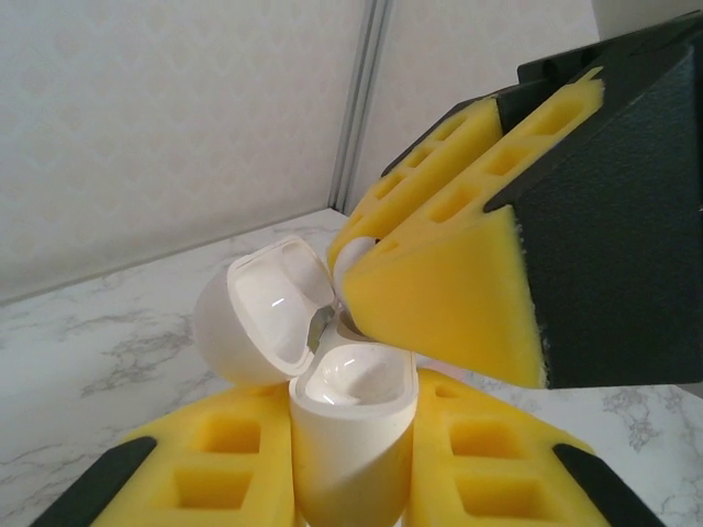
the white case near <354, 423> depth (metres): 0.061
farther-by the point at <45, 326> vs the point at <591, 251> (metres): 0.380
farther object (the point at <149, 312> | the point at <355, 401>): point at <149, 312>
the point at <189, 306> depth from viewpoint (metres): 0.523
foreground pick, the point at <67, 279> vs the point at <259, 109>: point at <67, 279>
